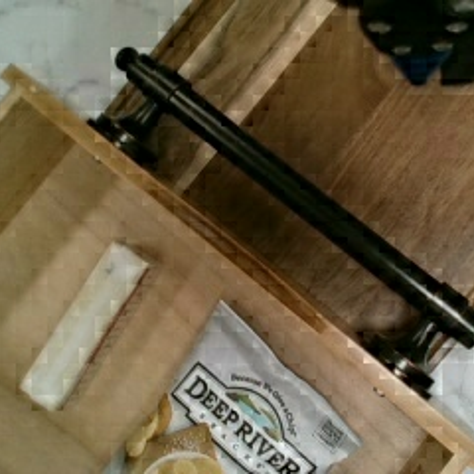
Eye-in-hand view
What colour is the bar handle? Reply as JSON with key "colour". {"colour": "black"}
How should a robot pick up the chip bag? Gently, by pinching its edge.
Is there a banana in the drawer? No, there isn't.
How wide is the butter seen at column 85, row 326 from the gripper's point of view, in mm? 31
